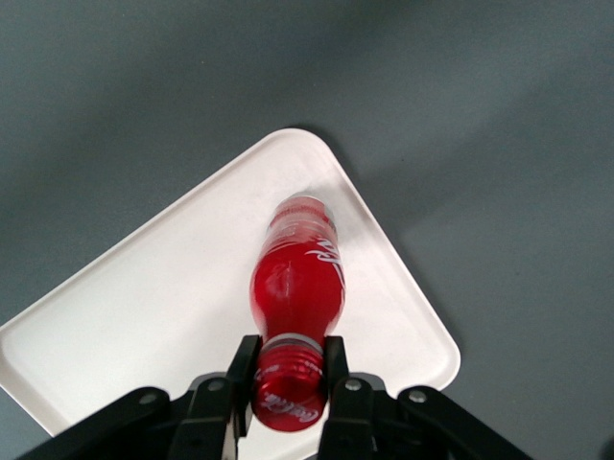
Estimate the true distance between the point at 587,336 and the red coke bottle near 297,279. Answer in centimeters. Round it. Somewhere around 29 cm.
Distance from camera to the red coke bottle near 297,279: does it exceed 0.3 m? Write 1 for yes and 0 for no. 0
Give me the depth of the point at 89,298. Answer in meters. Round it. It's roughly 0.32 m from the lens.
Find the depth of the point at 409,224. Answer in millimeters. Estimated at 294 mm.
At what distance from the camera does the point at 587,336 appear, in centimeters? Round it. 32 cm or so.
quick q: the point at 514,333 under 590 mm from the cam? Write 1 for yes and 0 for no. 1
